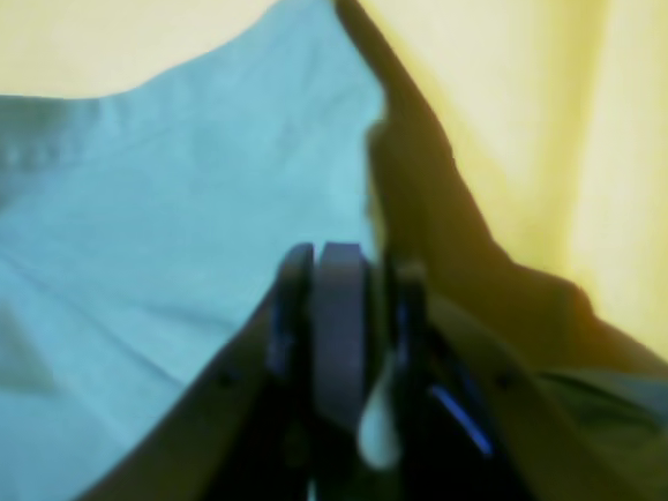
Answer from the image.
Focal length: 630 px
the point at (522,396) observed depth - 3.1 inches
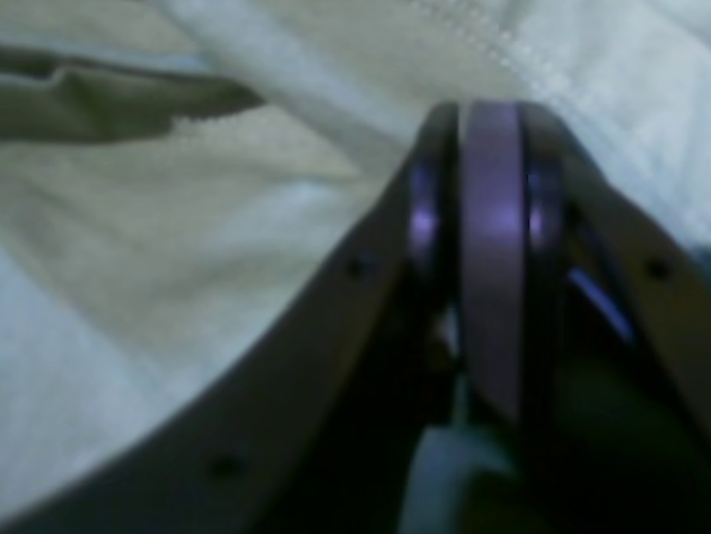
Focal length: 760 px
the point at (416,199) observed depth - 3.6 inches
